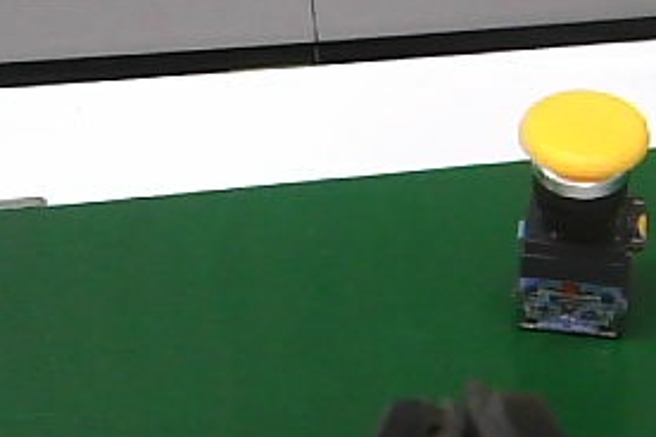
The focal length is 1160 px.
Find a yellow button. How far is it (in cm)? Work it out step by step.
Pixel: (588, 138)
Opposite edges: (521, 136), (647, 136)
Size in pixels = 647 - 521 = 126 px
True size ~ 3.5 cm
Depth = focal length * true size / size in pixels = 1160 * 3.5 / 126 = 32.2 cm
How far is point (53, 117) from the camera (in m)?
0.581
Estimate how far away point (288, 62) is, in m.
0.620
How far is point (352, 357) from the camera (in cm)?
37.1
